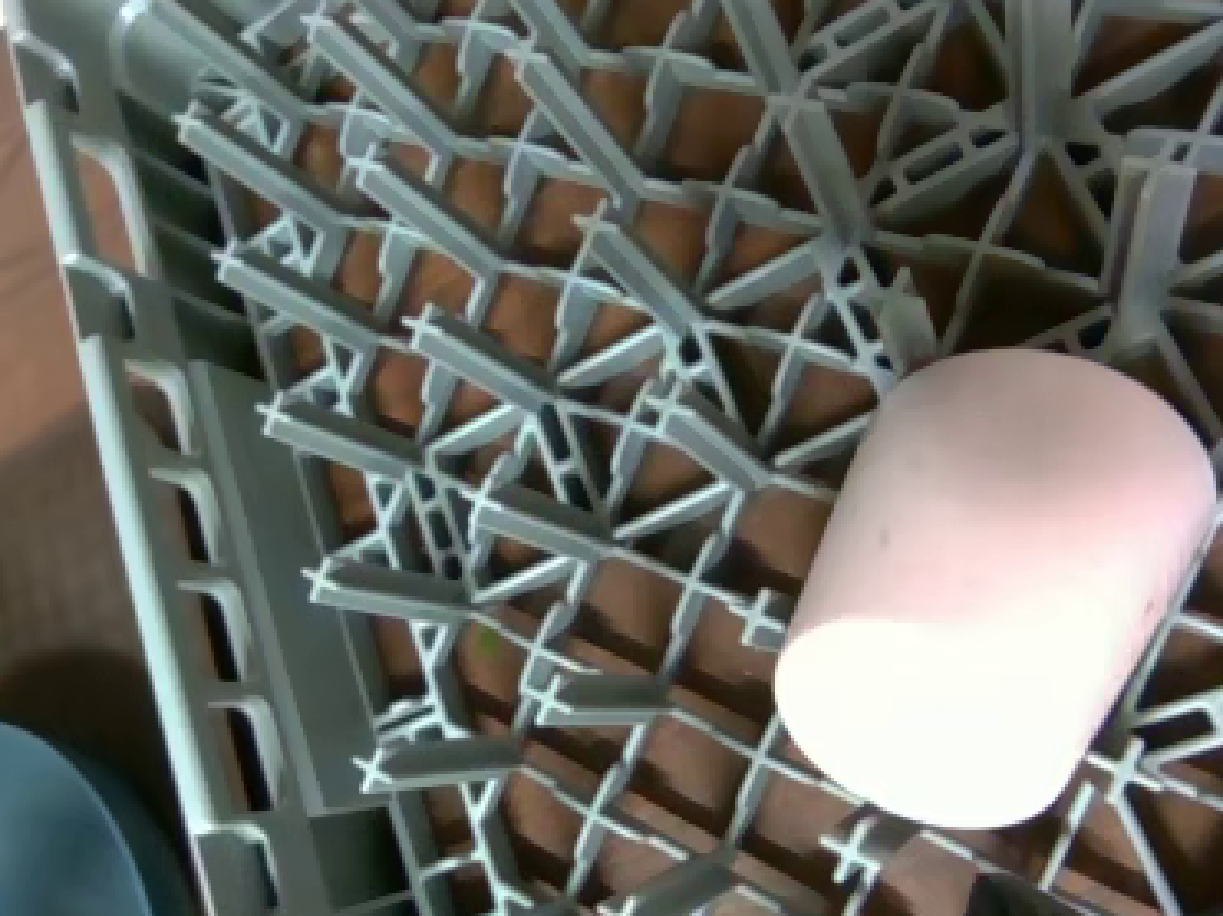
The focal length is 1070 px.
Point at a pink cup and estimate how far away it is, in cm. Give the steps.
Position in the image: (1016, 532)
Opposite edges: (878, 801), (1094, 368)
Size in the image = sqrt((1094 - 878)^2 + (801 - 368)^2) = 484 px
Physical size: about 10.1 cm
Distance from the camera = focal length * physical size / size in the image = 1070 * 10.1 / 484 = 22.3 cm
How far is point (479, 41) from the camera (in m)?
0.377
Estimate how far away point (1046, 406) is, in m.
0.219
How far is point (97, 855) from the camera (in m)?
0.438
